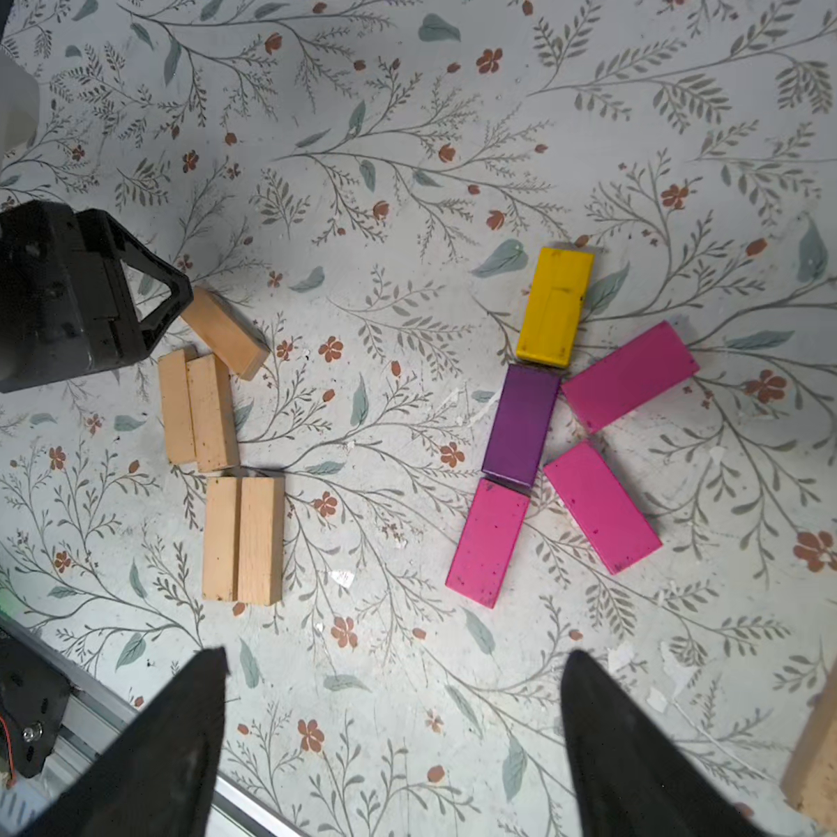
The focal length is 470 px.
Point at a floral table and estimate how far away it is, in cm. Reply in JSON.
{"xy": [689, 108], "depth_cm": 26.2}
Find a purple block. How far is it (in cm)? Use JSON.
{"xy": [520, 423], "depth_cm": 26.0}
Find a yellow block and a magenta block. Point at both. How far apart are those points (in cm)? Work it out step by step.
Yellow block: pixel (553, 306), depth ≈ 26.1 cm
Magenta block: pixel (488, 543), depth ≈ 25.8 cm
Gap in the image plane ≈ 12.7 cm
Depth gap = 26.1 - 25.8 = 0.3 cm
Distance = sqrt(gap in the image plane^2 + depth gap^2) = sqrt(12.7^2 + 0.3^2) = 12.7 cm
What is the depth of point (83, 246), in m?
0.198
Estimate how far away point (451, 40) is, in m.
0.314
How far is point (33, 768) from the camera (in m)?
0.347
